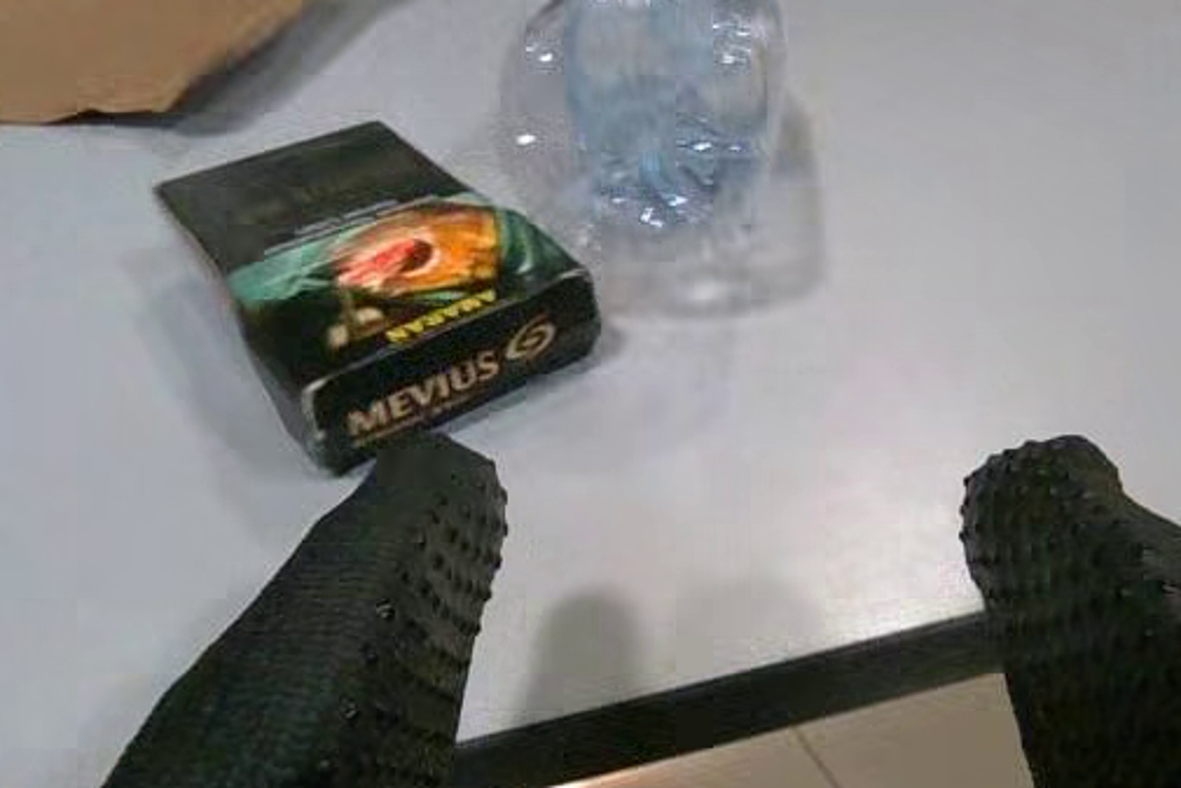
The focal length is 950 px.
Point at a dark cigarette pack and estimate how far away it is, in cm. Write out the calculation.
Position in the image: (403, 300)
Edge pixels: (245, 330), (502, 208)
Apparent size = sqrt((502 - 245)^2 + (330 - 208)^2) = 284 px
Actual size ≈ 5.6 cm
Distance = focal length * actual size / apparent size = 950 * 5.6 / 284 = 18.7 cm
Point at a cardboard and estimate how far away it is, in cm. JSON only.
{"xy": [29, 47], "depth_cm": 33.1}
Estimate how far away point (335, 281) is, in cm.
18.0
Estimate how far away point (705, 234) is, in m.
0.228
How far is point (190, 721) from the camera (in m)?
0.059
